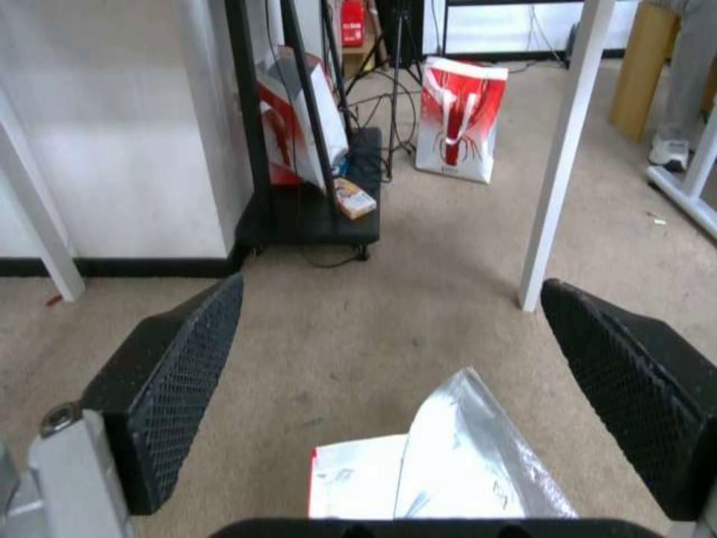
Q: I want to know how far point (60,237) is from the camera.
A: approx. 94 cm
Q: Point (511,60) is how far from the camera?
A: approx. 262 cm
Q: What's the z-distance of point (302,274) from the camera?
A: approx. 103 cm
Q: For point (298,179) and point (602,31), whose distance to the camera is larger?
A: point (298,179)
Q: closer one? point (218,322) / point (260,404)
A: point (218,322)
